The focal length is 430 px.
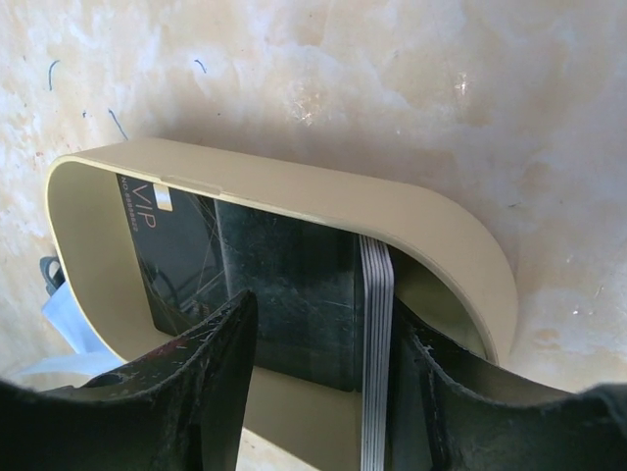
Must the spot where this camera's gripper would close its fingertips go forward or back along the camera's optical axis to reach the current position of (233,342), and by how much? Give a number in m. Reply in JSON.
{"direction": "back", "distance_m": 0.042}

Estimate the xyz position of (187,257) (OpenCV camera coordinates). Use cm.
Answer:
(-5.3, 0.9, 18.2)

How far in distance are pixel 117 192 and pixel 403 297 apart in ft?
0.460

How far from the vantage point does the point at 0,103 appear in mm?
262

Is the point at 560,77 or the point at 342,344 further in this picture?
the point at 342,344

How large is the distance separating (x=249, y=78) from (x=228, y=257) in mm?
69

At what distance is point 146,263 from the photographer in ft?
0.651

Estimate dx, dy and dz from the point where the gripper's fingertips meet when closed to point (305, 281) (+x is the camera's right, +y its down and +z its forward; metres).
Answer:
(-0.004, -0.005, 0.007)

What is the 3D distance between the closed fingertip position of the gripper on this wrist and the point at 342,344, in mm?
24

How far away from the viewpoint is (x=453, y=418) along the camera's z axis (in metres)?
0.063

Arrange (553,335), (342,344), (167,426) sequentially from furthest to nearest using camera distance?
(342,344)
(553,335)
(167,426)

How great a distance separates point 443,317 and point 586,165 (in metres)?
0.062

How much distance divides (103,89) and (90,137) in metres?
0.032

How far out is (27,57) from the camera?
8.91 inches

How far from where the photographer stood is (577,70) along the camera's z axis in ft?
0.334

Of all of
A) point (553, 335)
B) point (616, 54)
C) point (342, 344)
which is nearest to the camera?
point (616, 54)

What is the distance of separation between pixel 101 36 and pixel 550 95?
7.22 inches

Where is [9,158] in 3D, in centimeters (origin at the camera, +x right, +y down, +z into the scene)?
(-20.1, -5.1, 28.4)

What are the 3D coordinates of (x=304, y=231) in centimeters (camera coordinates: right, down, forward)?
(-0.3, -0.1, 14.7)

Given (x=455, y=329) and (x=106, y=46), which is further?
(x=106, y=46)

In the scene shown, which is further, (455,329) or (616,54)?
(455,329)

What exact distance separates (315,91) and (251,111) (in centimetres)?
3.0

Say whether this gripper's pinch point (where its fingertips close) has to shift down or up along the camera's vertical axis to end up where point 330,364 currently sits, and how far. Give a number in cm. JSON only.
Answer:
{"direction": "down", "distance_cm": 2.9}

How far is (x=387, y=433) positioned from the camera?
120mm

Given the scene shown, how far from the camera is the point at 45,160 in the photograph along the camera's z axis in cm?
25.9

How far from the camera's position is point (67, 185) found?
180mm

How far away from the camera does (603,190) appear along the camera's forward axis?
0.108 metres
